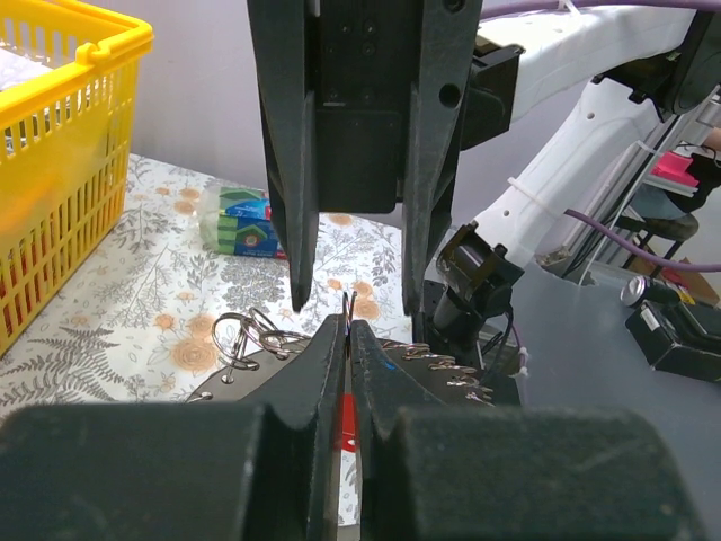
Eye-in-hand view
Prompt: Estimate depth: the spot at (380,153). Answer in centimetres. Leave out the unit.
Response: 19.4

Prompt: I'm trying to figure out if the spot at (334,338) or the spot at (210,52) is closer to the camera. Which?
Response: spot at (334,338)

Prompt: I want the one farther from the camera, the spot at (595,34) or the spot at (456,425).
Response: spot at (595,34)

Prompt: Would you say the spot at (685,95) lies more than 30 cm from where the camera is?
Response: yes

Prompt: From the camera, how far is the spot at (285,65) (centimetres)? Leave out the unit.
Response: 16.1

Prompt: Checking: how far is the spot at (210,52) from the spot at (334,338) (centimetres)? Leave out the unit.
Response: 68.1

